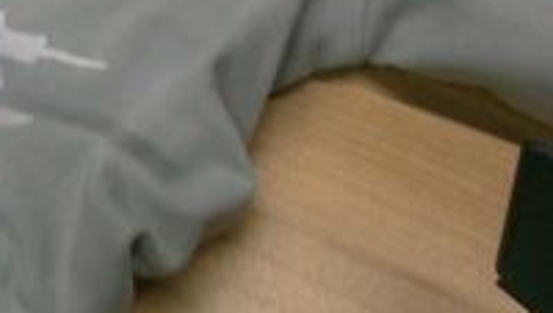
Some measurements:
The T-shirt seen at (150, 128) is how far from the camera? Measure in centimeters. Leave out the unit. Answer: 13.2
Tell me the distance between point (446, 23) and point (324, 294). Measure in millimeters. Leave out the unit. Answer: 78
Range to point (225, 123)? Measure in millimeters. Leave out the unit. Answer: 134
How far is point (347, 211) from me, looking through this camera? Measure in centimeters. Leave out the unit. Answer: 14.6
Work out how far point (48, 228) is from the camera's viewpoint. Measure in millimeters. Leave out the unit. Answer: 118
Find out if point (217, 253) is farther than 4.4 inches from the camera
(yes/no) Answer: Yes.
